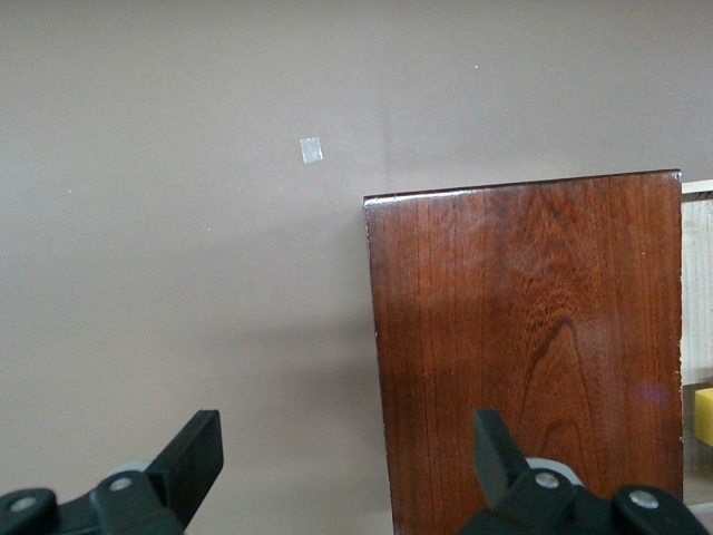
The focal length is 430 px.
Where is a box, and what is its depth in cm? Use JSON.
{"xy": [523, 347], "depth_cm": 35.8}
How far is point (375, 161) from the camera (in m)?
0.545
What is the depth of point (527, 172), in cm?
54.7
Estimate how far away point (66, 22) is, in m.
0.527
